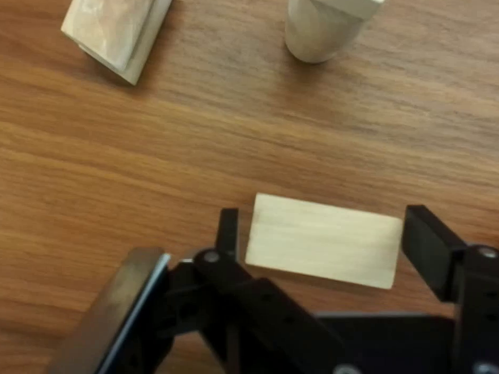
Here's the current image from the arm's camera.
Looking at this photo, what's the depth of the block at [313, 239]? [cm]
16.4 centimetres
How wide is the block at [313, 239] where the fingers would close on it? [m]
0.030 metres
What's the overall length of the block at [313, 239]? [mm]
62 millimetres
